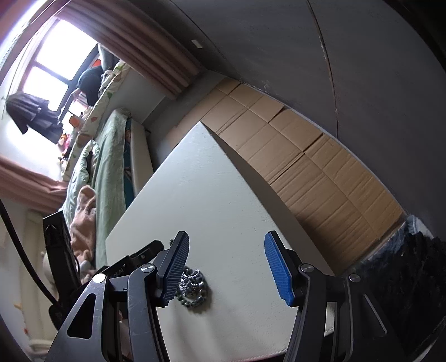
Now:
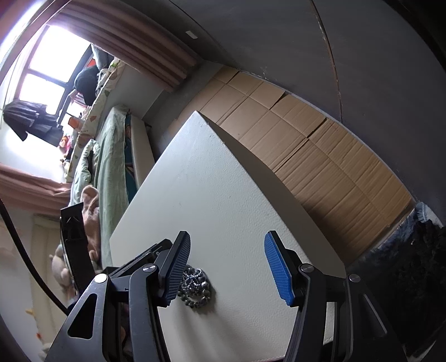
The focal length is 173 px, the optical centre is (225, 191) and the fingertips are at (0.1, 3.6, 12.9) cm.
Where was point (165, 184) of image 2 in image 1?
[167, 188]
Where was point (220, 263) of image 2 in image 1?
[217, 263]
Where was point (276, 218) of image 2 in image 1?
[271, 224]
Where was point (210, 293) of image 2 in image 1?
[207, 292]
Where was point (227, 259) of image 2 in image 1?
[224, 261]
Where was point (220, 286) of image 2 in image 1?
[216, 286]
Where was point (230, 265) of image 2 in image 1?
[227, 266]
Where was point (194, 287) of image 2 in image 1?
[191, 287]
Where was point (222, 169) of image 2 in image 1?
[223, 177]
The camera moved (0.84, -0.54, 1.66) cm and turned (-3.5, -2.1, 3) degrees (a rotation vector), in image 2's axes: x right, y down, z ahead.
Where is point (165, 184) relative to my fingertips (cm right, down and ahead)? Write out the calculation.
Same point in image 1: (167, 188)
Lens distortion: small
With the camera's turn undone = (167, 188) rotated by (3.5, 2.1, -3) degrees = (173, 180)
Disparity in x = 173 - 165 = 8 px, too small to triangulate
Depth ~ 27.2 cm
Right of the camera ~ -9.8 cm
Down from the camera ~ -1.3 cm
From the fingertips = (right, down, depth) - fingertips = (-9.8, -1.3, 27.2) - (0.1, 3.6, 12.9) = (-9.9, -4.9, 14.3) cm
Between the fingers? no
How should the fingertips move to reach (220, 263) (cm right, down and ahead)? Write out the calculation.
Same point in image 1: (217, 263)
Lens distortion: too large to triangulate
Depth ~ 17.6 cm
Right of the camera ~ -0.6 cm
Down from the camera ~ 7.7 cm
From the fingertips = (right, down, depth) - fingertips = (-0.6, 7.7, 17.6) - (0.1, 3.6, 12.9) = (-0.7, 4.1, 4.7) cm
Between the fingers? no
